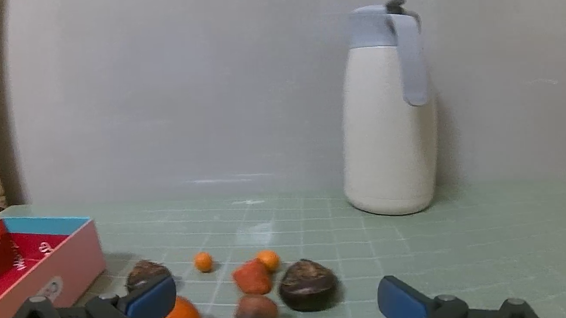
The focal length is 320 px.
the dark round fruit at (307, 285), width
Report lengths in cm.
~4.3 cm
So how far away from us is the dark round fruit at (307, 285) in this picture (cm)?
~22.8 cm
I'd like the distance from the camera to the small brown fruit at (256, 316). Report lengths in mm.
~199 mm
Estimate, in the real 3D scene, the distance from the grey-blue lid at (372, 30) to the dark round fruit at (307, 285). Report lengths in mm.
~294 mm
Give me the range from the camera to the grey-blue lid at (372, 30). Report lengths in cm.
~32.7 cm
